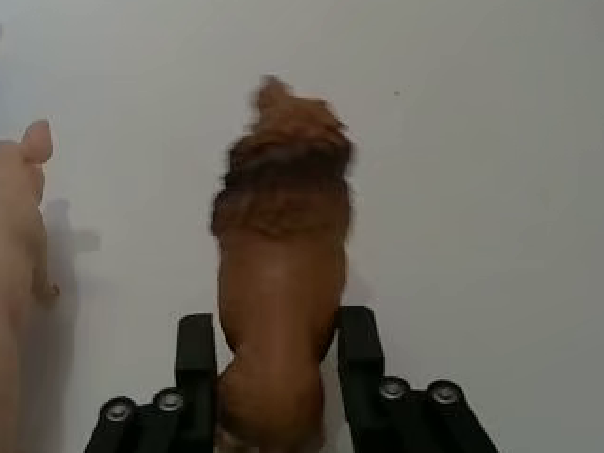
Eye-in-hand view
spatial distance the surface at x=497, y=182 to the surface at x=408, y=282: 0.05 m
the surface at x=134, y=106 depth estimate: 0.28 m
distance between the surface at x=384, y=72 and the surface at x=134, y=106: 0.10 m
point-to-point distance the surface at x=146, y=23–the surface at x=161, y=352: 0.16 m
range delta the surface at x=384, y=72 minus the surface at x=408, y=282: 0.06 m
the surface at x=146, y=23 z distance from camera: 0.31 m
